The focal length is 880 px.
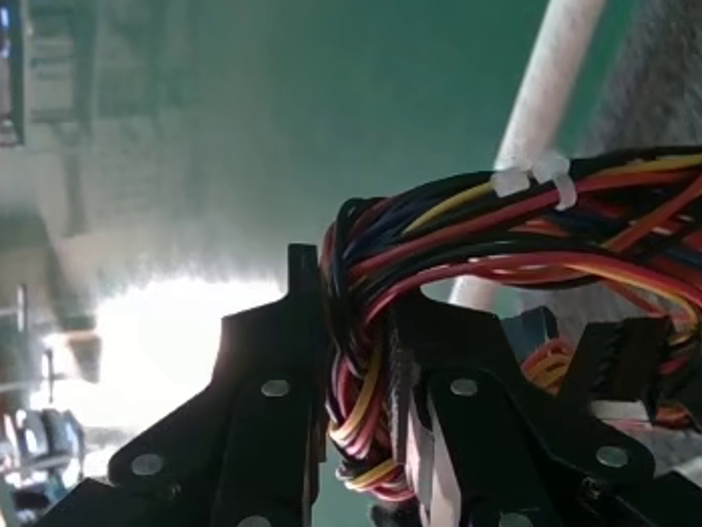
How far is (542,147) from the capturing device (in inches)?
20.66

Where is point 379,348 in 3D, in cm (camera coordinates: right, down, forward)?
(0.5, 1.6, 16.0)

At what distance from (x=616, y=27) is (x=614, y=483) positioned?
1.568 feet

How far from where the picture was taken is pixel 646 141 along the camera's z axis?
538 mm

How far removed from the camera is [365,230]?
0.17 m

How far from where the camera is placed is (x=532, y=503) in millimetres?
103

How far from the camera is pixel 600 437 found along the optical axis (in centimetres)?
12.0

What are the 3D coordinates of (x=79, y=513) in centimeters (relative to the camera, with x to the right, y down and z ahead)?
(-3.1, 2.9, 9.8)

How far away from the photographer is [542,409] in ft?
0.42

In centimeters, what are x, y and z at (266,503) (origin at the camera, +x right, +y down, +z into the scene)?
(-1.0, 2.8, 10.1)

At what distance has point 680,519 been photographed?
0.10m

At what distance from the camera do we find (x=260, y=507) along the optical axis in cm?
10.0

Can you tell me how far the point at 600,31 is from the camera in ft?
1.77
